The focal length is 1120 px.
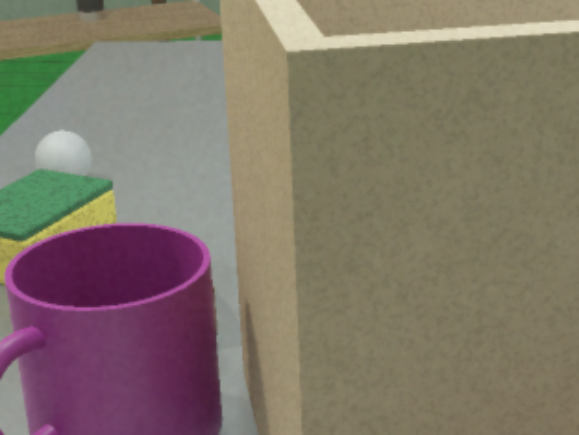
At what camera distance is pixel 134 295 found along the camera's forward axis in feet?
1.83

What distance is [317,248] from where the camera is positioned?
0.34 metres

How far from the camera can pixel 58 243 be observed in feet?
1.75

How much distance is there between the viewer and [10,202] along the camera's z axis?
0.70 meters

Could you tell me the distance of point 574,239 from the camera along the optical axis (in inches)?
13.72

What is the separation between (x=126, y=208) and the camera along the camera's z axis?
0.79 m

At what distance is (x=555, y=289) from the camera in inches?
13.96

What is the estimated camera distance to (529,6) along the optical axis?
1.687 ft

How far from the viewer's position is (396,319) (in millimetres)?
350
